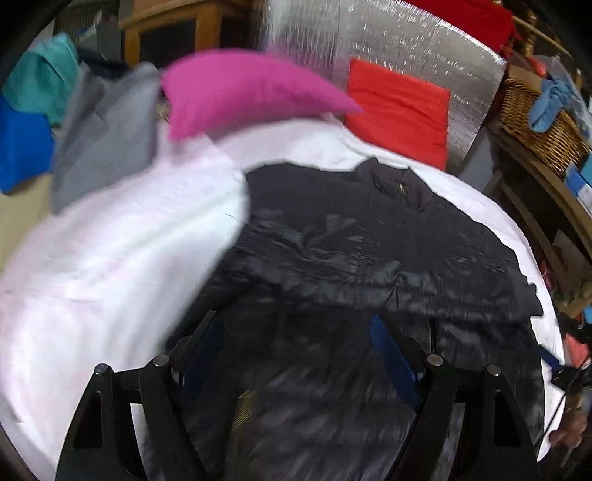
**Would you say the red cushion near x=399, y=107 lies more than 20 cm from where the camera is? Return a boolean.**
True

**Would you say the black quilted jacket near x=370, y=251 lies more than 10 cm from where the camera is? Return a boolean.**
True

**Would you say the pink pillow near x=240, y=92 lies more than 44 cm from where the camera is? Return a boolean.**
False

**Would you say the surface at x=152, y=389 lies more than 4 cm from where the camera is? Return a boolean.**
True

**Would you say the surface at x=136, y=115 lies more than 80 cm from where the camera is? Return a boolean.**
False

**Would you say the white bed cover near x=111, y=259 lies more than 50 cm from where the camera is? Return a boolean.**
False

